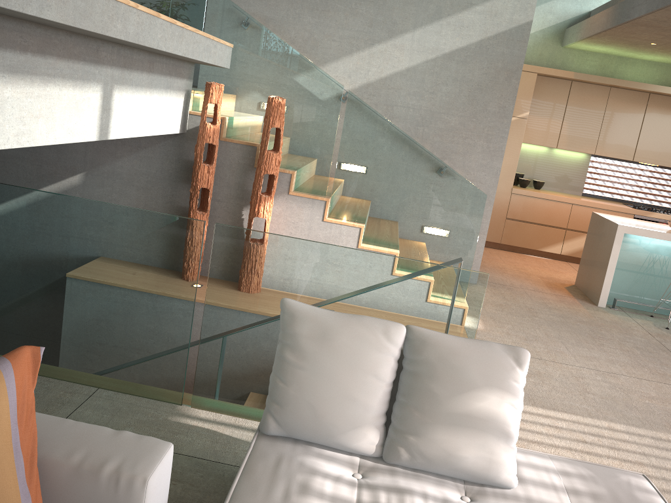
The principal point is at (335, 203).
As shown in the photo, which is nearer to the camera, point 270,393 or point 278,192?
point 270,393

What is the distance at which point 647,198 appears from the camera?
8.62 metres

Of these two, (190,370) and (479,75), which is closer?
(190,370)

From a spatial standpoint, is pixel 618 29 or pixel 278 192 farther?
pixel 618 29

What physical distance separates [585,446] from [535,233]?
202 inches

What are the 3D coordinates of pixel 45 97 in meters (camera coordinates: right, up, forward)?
(-1.41, 0.51, 2.81)

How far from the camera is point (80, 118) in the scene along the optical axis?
3.16 m

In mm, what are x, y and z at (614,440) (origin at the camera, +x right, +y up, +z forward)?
(1621, -1379, 3360)

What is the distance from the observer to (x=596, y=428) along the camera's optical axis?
3.47 meters

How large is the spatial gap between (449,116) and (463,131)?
0.68 feet

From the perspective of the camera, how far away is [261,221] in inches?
193

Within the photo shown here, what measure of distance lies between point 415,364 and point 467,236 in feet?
9.28

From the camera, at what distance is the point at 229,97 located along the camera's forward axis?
485 cm

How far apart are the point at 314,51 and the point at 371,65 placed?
619 millimetres

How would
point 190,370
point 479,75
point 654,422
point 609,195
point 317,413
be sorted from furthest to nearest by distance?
point 609,195 → point 479,75 → point 190,370 → point 654,422 → point 317,413

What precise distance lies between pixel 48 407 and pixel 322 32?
14.4 feet

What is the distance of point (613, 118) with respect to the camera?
7.98m

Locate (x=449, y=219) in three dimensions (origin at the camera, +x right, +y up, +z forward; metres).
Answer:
(0.95, -0.13, 4.82)

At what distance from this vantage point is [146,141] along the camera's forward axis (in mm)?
4888

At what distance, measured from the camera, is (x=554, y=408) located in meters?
3.64

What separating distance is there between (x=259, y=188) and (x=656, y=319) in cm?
438

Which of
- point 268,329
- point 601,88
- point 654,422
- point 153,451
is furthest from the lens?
point 601,88

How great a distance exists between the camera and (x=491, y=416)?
2051 mm
